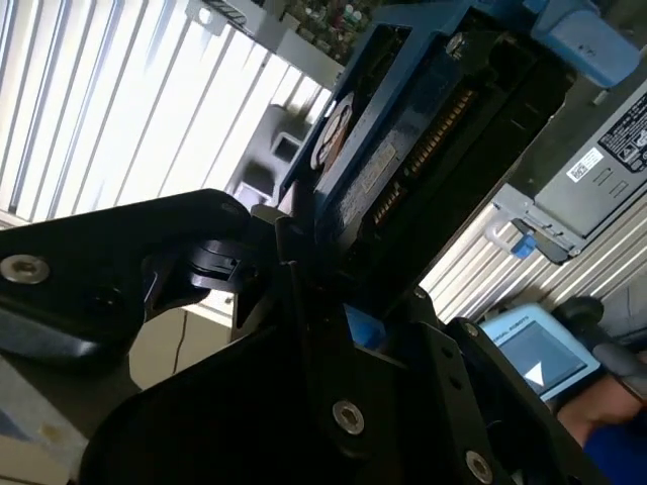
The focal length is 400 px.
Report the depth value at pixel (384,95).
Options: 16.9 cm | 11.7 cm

11.7 cm

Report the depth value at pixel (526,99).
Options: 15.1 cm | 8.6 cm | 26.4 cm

8.6 cm

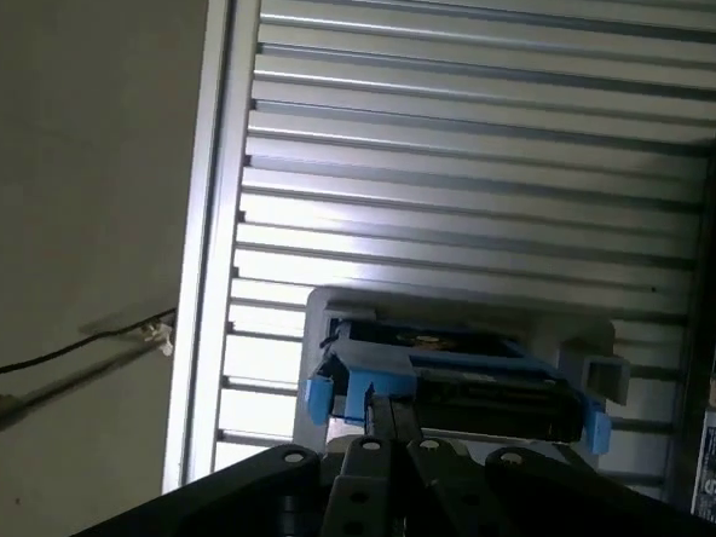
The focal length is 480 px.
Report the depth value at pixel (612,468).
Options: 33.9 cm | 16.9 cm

33.9 cm

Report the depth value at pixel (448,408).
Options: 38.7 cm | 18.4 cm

18.4 cm

